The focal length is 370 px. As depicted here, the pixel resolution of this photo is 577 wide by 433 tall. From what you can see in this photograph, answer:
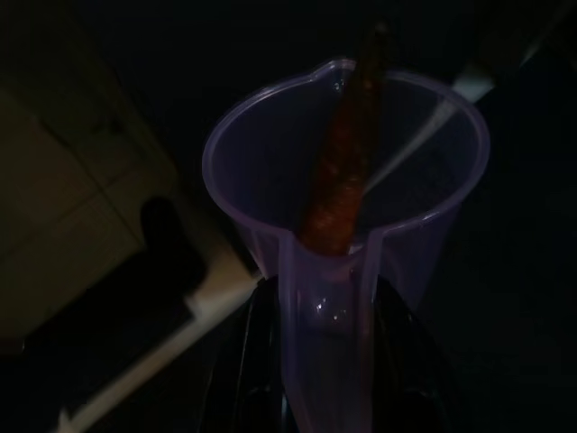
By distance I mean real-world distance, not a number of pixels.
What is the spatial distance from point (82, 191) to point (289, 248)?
2.617 ft

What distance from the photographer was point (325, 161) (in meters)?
0.111

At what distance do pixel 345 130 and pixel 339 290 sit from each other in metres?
0.046

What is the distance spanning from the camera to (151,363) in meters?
0.620

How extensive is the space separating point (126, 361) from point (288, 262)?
64.8cm

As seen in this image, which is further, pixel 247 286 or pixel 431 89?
pixel 247 286

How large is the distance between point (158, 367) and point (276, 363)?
0.634m

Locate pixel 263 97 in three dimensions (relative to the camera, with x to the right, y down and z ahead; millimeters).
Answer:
(-9, -41, 130)

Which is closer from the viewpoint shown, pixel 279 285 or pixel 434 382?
pixel 434 382

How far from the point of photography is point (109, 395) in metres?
0.604

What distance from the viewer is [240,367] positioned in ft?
0.238

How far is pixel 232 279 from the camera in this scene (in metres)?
0.672

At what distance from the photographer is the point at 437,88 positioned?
12.1cm

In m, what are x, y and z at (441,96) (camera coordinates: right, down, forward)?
(0.051, -0.039, 0.121)

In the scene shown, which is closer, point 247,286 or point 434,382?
point 434,382

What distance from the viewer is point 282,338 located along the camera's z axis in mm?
86

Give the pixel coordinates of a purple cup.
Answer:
[261, 162]

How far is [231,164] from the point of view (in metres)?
0.131
